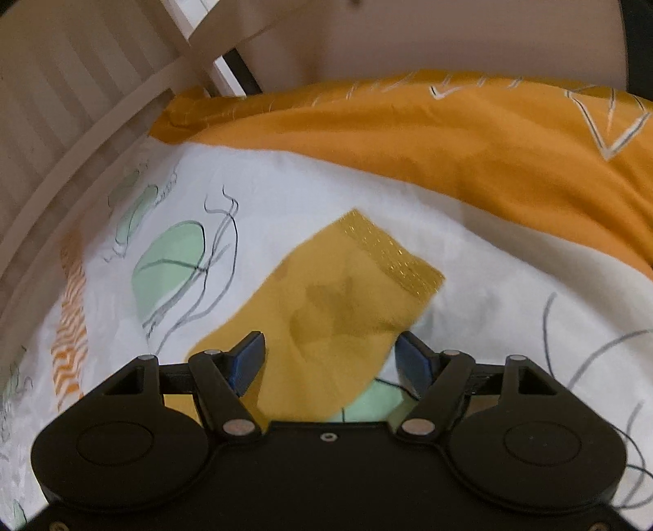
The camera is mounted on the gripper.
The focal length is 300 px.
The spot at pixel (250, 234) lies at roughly 217mm from the camera.
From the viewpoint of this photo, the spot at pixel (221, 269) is 209mm away.
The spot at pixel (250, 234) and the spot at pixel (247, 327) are 77mm apart.
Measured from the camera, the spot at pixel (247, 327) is 170mm away.
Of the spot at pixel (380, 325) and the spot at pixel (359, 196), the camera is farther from the spot at pixel (359, 196).
